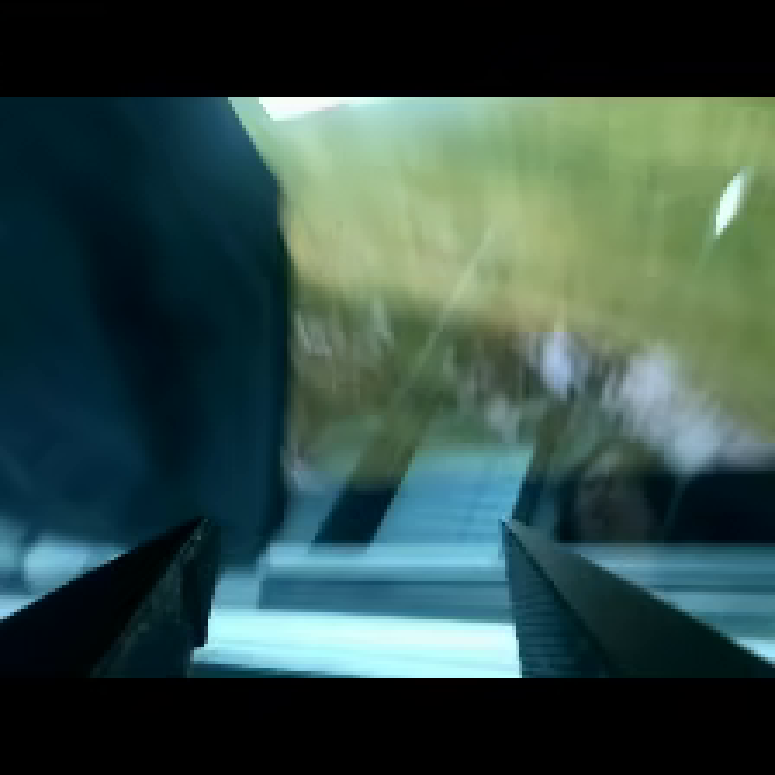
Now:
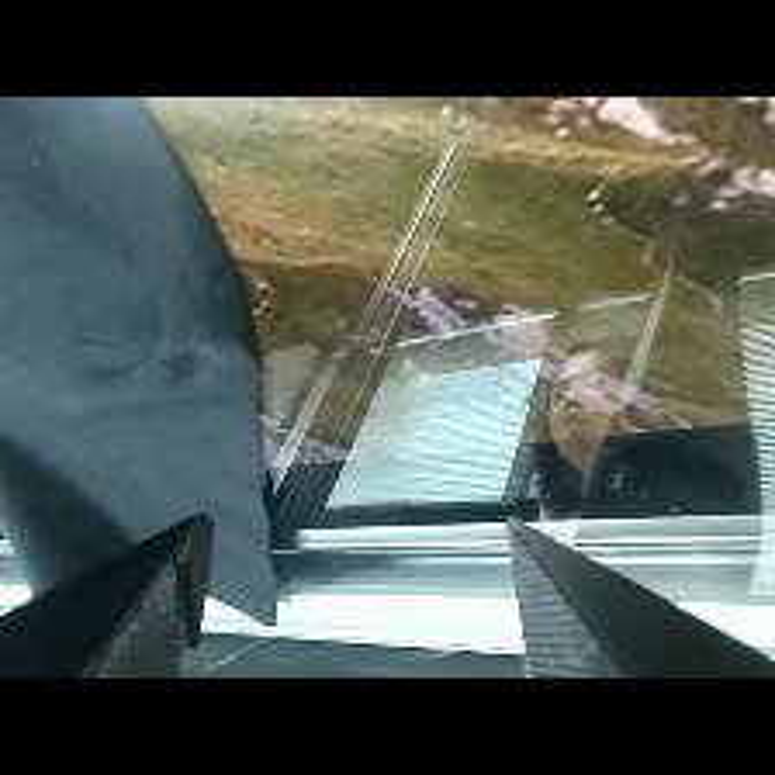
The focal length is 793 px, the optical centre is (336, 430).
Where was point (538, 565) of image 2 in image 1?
on the gripper
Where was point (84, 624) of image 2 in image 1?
on the gripper
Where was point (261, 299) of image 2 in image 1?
moved
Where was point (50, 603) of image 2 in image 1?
on the gripper
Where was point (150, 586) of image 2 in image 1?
on the gripper
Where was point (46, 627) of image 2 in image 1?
on the gripper
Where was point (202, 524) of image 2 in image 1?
on the gripper
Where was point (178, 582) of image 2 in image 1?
on the gripper
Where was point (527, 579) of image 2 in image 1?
on the gripper
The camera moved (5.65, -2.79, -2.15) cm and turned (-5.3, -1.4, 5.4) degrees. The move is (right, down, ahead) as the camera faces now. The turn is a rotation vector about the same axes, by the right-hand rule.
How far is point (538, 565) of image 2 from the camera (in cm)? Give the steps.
In image 1: it moves with the camera, so can't triangulate
Depth by eye ~ 14.5 cm
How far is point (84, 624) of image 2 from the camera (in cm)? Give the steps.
In image 1: it moves with the camera, so can't triangulate
Depth by eye ~ 11.0 cm
